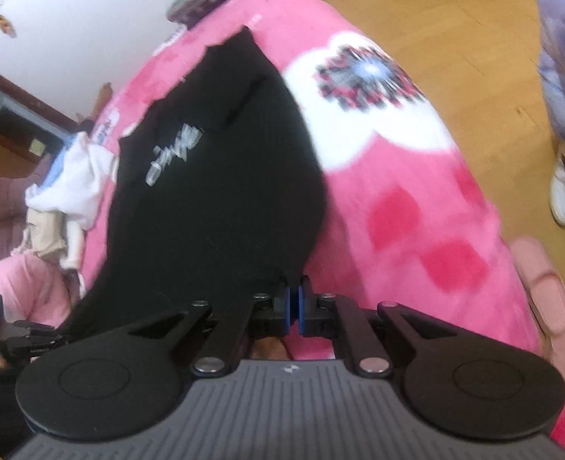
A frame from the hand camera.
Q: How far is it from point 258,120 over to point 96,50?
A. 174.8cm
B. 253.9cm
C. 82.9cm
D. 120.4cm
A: A. 174.8cm
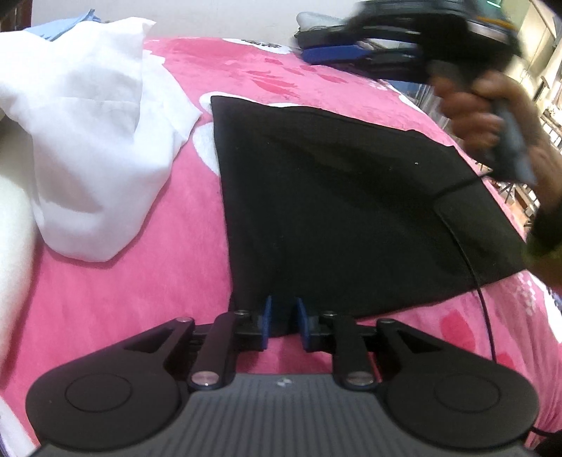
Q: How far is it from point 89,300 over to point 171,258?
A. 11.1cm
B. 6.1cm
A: B. 6.1cm
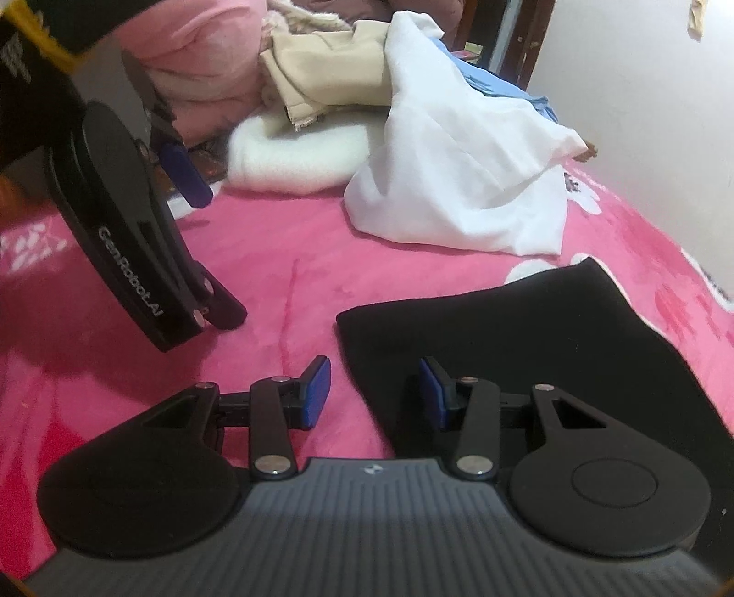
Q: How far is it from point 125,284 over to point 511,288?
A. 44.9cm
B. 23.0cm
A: B. 23.0cm
